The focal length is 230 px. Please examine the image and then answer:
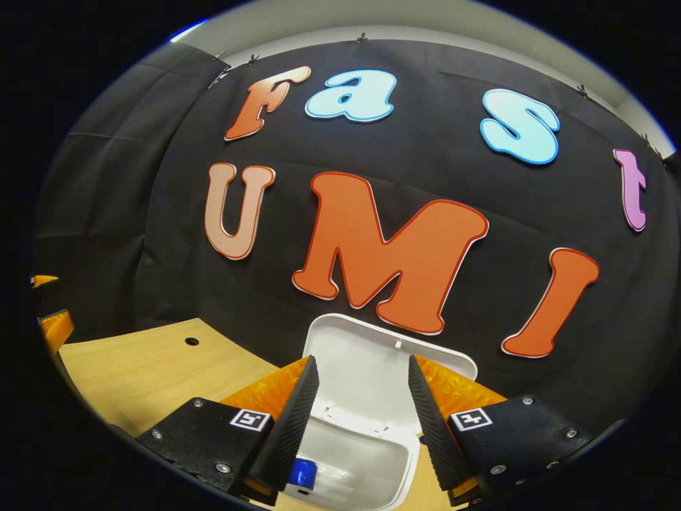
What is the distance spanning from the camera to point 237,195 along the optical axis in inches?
20.51

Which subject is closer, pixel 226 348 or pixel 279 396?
pixel 279 396

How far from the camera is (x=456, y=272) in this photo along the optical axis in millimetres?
351

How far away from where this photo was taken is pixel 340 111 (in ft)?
1.295

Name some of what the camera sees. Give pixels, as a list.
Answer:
- can (303, 472)

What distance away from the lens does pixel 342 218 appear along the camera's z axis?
411 mm

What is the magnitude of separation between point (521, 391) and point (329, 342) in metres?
0.552

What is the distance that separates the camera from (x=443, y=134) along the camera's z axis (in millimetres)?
328

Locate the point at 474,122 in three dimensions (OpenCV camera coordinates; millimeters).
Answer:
(242, -291, 301)

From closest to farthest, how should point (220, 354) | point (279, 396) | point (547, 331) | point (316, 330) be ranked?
point (279, 396) → point (316, 330) → point (547, 331) → point (220, 354)

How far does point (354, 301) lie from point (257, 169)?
0.405m

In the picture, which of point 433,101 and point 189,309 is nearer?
point 433,101

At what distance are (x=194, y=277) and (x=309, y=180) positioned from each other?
1.934 feet

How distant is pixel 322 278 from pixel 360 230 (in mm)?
139

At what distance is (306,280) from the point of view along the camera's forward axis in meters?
0.476

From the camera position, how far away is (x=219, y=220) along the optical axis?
0.567 m

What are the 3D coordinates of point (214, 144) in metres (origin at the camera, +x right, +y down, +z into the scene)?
(-0.388, -0.379, 0.528)

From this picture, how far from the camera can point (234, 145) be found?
514 mm
